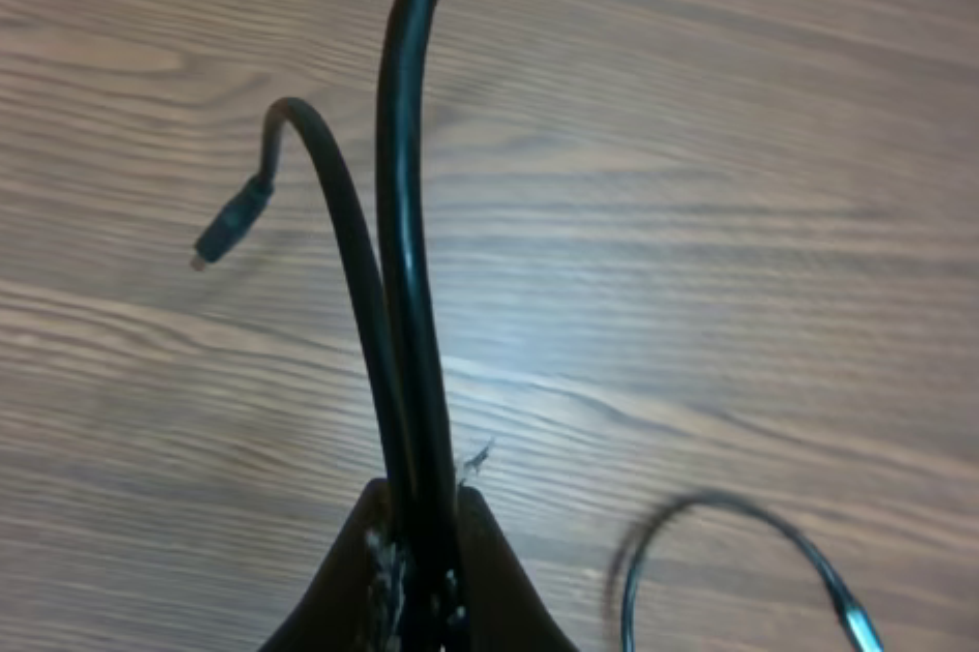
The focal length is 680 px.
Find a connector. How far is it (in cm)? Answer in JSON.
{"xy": [241, 210], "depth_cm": 31.4}
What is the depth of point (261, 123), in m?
0.323
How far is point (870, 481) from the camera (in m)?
0.328
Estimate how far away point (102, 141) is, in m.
0.312
